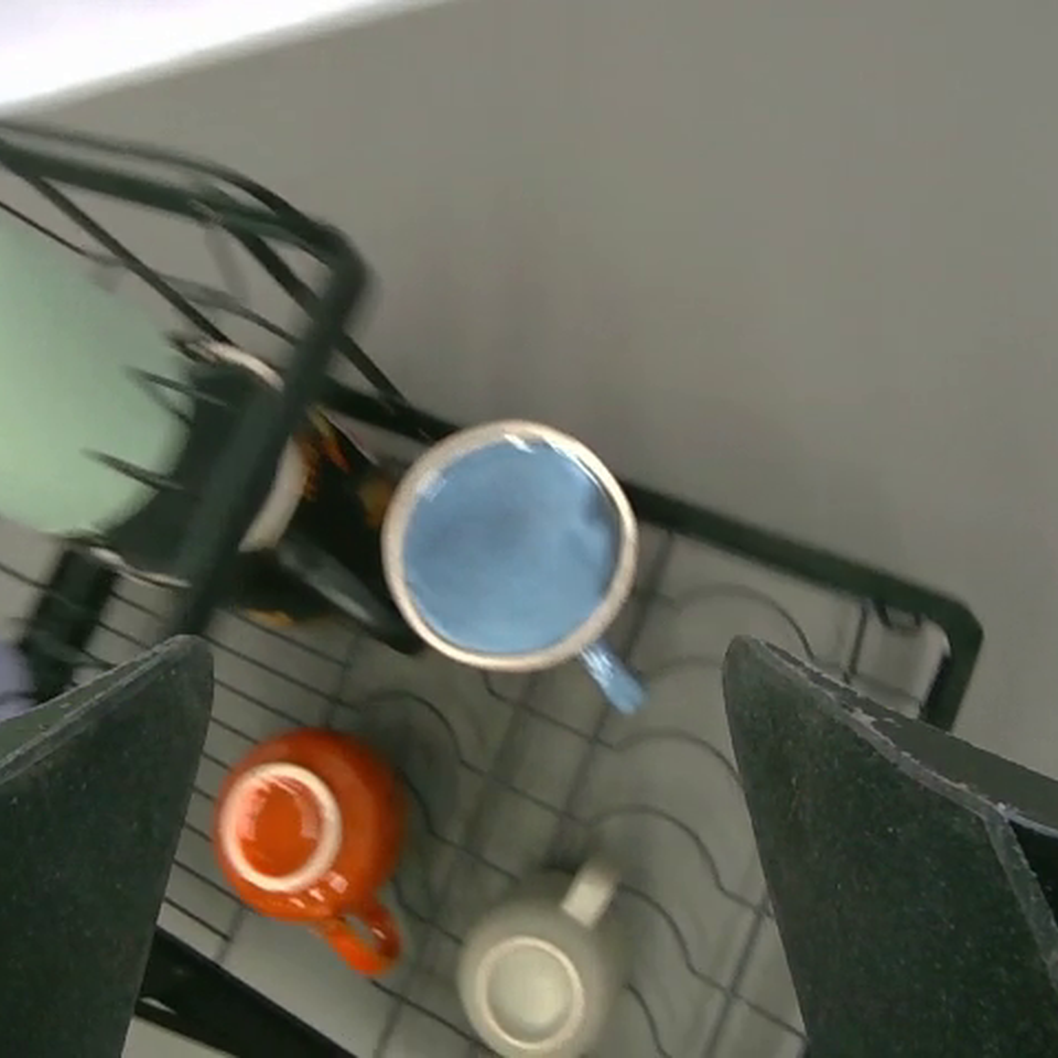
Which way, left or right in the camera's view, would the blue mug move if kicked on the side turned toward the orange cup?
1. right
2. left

1. right

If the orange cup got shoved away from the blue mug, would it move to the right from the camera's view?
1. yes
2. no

2. no

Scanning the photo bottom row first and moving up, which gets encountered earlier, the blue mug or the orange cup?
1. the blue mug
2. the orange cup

2. the orange cup

